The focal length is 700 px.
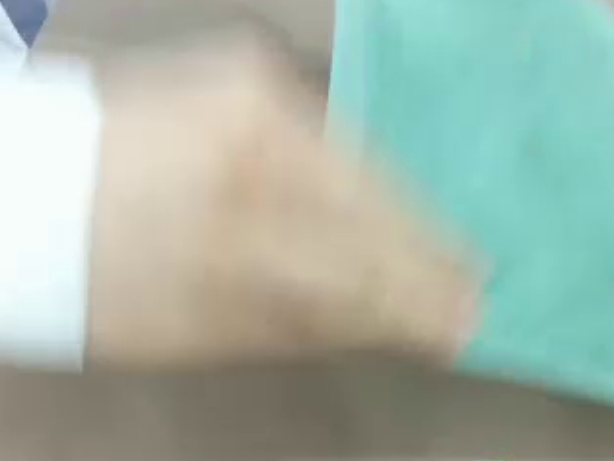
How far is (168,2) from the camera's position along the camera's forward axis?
65.4cm

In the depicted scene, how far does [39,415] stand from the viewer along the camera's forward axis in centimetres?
38.9

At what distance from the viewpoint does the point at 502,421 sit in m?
0.38

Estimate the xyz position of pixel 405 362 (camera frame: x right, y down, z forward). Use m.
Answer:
(0.058, 0.077, 0.408)

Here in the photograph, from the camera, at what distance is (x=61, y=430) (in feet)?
1.25

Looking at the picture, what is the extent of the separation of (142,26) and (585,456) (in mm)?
517

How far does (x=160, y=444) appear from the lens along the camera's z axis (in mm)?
378

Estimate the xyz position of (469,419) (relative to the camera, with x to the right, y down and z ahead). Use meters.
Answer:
(0.094, 0.106, 0.385)

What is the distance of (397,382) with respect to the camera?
401 mm

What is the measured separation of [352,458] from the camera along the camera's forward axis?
1.222ft

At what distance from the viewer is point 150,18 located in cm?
63.8

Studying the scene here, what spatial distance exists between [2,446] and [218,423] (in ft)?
0.43

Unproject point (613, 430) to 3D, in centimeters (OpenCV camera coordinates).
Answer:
(18.2, 11.4, 37.7)

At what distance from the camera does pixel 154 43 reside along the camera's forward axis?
61.1cm

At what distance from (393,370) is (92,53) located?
40.1 cm

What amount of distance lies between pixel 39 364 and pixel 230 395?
12.3 cm
